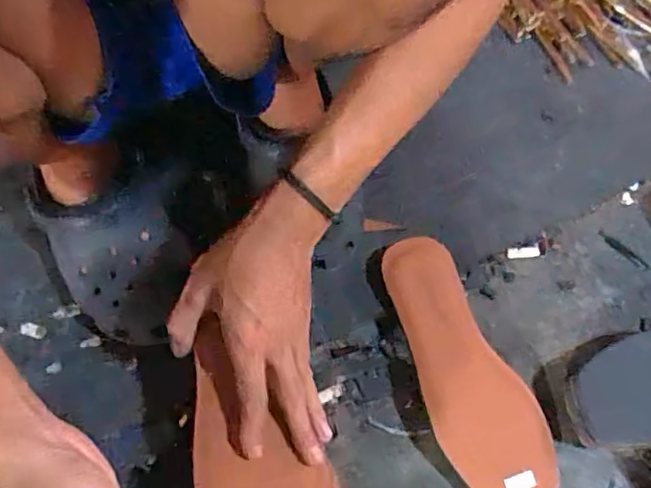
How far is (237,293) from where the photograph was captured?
1.275 ft

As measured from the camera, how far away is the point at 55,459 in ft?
1.026

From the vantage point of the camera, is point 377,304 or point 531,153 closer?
point 377,304

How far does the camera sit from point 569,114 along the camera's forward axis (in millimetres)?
620

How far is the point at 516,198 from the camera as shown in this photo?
585 mm

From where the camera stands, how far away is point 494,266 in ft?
1.838

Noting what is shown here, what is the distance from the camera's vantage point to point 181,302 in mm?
410

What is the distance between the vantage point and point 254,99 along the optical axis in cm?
45.7

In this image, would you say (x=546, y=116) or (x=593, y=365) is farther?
(x=546, y=116)

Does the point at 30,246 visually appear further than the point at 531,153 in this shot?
No

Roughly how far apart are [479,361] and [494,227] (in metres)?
0.146

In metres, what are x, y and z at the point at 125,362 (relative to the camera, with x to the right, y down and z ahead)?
(-0.169, 0.101, 0.497)

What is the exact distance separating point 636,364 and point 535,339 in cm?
8.9

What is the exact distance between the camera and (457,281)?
51.7 cm

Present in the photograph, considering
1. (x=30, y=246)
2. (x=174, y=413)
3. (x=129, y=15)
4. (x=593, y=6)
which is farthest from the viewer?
(x=593, y=6)

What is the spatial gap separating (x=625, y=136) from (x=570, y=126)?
0.193 feet

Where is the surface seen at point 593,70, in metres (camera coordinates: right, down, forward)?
(0.291, -0.186, 0.641)

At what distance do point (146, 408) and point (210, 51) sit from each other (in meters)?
0.286

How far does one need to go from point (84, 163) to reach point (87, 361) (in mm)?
168

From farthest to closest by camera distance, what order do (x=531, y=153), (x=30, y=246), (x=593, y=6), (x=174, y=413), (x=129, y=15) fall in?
(x=593, y=6) > (x=531, y=153) > (x=30, y=246) > (x=174, y=413) > (x=129, y=15)

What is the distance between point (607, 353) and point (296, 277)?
0.991 feet

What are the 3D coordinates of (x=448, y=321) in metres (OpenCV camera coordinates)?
(0.108, 0.069, 0.504)

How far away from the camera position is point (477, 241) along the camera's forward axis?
56.4 cm
